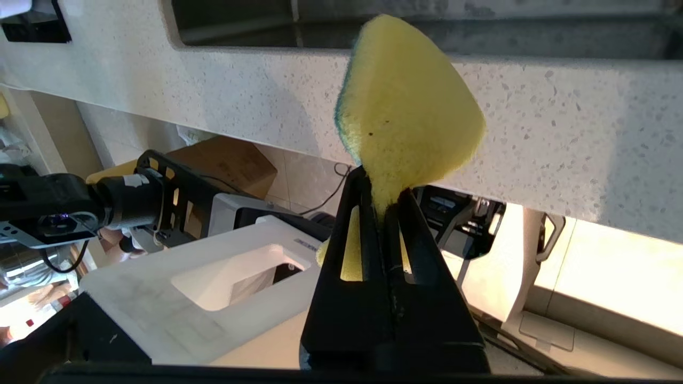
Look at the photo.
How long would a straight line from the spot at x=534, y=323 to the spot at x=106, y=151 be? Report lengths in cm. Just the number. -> 317.8
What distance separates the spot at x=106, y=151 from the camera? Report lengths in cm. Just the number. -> 280.9
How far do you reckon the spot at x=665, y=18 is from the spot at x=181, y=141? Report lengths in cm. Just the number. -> 217.3
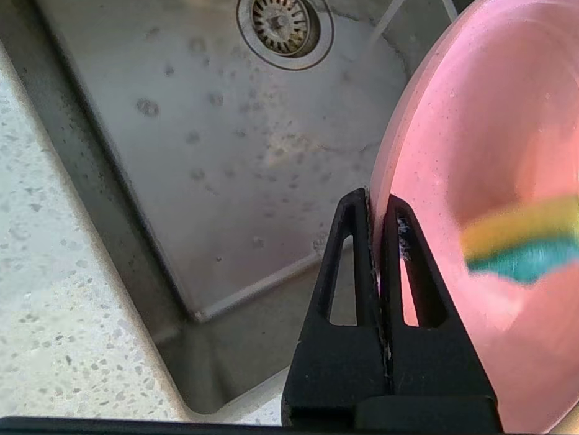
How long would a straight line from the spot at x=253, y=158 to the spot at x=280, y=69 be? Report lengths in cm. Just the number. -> 10.6
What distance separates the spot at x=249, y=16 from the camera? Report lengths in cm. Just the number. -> 44.2
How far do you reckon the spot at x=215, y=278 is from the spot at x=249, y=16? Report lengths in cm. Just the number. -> 28.0
